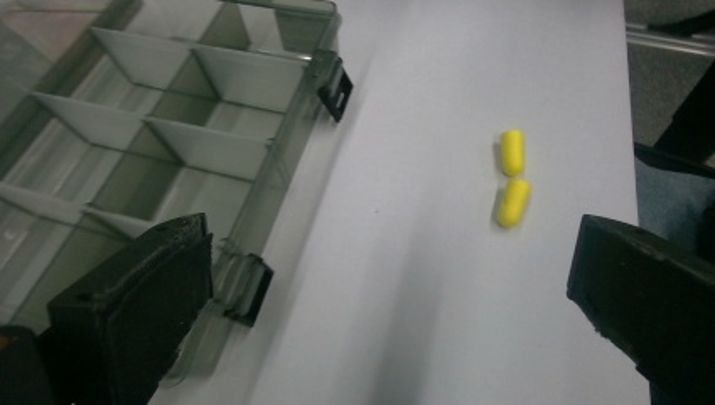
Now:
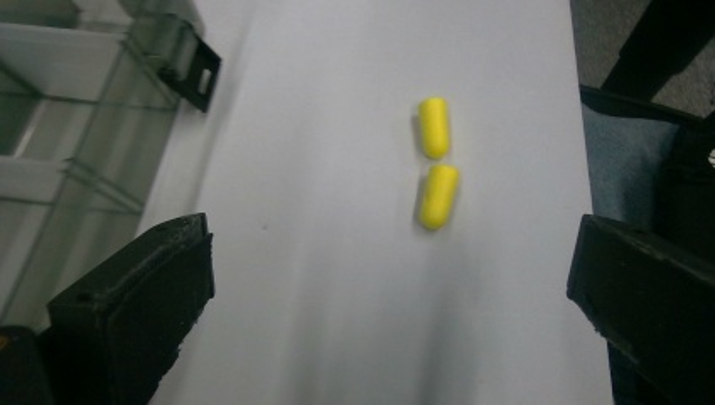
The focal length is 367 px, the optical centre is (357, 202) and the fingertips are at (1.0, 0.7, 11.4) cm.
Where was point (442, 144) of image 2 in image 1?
[518, 164]
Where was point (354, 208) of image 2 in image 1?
[445, 206]
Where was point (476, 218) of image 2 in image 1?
[541, 223]
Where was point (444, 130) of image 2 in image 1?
[520, 154]
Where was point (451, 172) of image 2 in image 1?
[525, 185]
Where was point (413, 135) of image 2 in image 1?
[494, 158]
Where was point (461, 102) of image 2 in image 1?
[534, 136]
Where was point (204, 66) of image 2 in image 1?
[342, 90]
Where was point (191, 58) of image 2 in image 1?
[338, 82]
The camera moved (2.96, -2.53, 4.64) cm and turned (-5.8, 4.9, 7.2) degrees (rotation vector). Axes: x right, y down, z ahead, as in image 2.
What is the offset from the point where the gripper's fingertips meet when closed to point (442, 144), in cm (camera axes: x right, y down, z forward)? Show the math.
In image 1: (518, 164)
Lens distortion: small
Without the rotation = (518, 164) rotated by (5.8, -4.9, -7.2) degrees = (476, 110)
Disparity in x = 476 - 442 = 34 px
Pixels from centre = 476 - 357 = 119 px
Depth = (focal length * move right - pixels from centre * move ahead) / disparity = (367 * 2.96 - 119 * 4.64) / 34 = (1086.32 - 552.16) / 34 = 534.16 / 34 = 15.7 cm
Right of the camera = (x - centre x) * depth / focal length = (442 - 357) * 15.7 / 367 = 3.6 cm
Down from the camera = (y - centre y) * depth / focal length = (144 - 202) * 15.7 / 367 = -2.5 cm
Offset = (right, down, depth) - fingertips = (3.6, -2.5, 15.7) - (1.0, 0.7, 11.4) = (2.6, -3.2, 4.3) cm
Would the fingertips close on that exact spot? no
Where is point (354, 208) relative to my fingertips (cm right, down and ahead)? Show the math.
In image 1: (445, 206)
Lens distortion: small
Without the rotation = (445, 206) rotated by (5.8, -4.9, -7.2) degrees = (410, 160)
Disparity in x = 410 - 354 = 56 px
Pixels from centre = 410 - 357 = 53 px
Depth = (focal length * move right - pixels from centre * move ahead) / disparity = (367 * 2.96 - 53 * 4.64) / 56 = (1086.32 - 245.92) / 56 = 840.4 / 56 = 15.0 cm
Right of the camera = (x - centre x) * depth / focal length = (354 - 357) * 15.0 / 367 = -0.1 cm
Down from the camera = (y - centre y) * depth / focal length = (208 - 202) * 15.0 / 367 = 0.2 cm
Offset = (right, down, depth) - fingertips = (-0.1, 0.2, 15.0) - (1.0, 0.7, 11.4) = (-1.1, -0.5, 3.6) cm
Would the fingertips close on that exact spot? no
